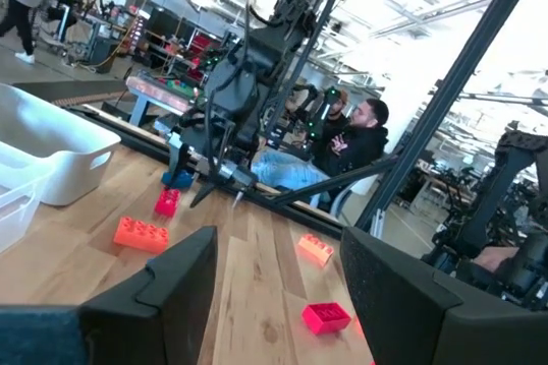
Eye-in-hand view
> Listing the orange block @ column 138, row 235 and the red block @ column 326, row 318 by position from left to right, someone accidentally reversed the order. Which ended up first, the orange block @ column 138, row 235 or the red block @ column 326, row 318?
The red block
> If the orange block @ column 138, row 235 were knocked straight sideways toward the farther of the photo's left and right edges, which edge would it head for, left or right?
Right
